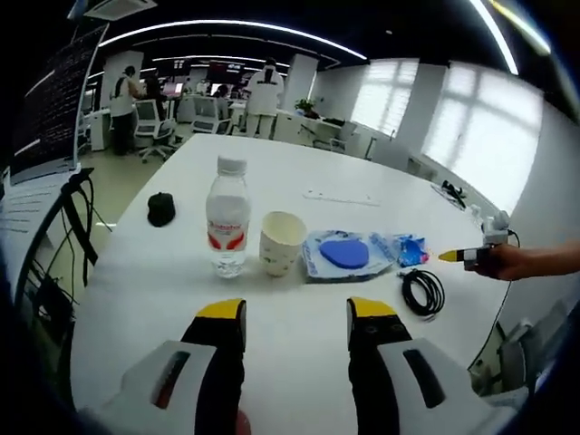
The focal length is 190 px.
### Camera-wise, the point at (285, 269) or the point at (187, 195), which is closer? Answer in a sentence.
Of the point at (285, 269) and the point at (187, 195), the camera is closer to the point at (285, 269).

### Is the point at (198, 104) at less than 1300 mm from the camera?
no

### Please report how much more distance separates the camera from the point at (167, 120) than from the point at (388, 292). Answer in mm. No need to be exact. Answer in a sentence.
Along the depth axis, the point at (167, 120) lies beyond the point at (388, 292) by 1667 mm.

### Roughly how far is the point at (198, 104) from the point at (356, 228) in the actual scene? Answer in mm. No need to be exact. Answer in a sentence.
The distance of the point at (198, 104) from the point at (356, 228) is about 2710 mm.

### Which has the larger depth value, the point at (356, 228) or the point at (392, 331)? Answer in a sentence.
Seen from the camera, of the point at (356, 228) and the point at (392, 331) the further one is the point at (356, 228).

